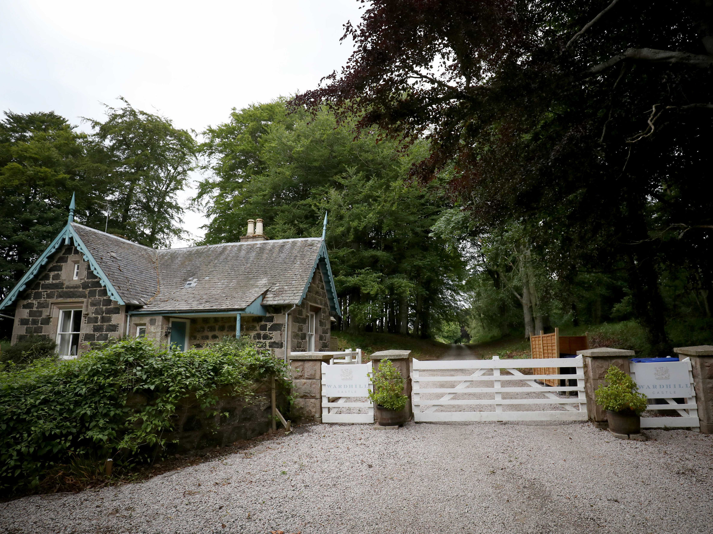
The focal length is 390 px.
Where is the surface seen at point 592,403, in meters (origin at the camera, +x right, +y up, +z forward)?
(3.74, -2.16, 6.12)

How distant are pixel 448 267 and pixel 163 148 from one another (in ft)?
68.8

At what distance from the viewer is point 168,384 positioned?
4906 mm

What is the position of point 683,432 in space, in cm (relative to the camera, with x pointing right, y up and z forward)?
(478, -242, 560)

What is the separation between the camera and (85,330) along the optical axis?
12383 millimetres

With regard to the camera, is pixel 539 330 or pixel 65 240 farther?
pixel 539 330

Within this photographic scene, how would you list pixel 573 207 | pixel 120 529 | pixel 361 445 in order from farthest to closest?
pixel 573 207, pixel 361 445, pixel 120 529

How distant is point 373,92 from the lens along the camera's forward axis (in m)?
6.34

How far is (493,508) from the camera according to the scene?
3.44m

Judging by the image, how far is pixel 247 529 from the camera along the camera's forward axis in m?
3.20

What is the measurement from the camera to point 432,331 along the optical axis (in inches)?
1496

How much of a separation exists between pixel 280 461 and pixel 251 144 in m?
25.6

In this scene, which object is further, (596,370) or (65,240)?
(65,240)

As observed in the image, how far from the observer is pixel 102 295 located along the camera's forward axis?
12470 mm

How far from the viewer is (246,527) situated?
10.6ft

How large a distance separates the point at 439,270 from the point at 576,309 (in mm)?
8744

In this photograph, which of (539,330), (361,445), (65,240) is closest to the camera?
(361,445)

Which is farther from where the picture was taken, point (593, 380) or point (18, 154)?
point (18, 154)

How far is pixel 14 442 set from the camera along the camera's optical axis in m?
3.99

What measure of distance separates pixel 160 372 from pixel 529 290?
60.3 ft

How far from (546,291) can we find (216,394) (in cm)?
851

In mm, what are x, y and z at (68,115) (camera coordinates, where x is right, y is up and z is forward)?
(-18882, 9997, 26492)

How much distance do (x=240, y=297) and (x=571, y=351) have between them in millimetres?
9480
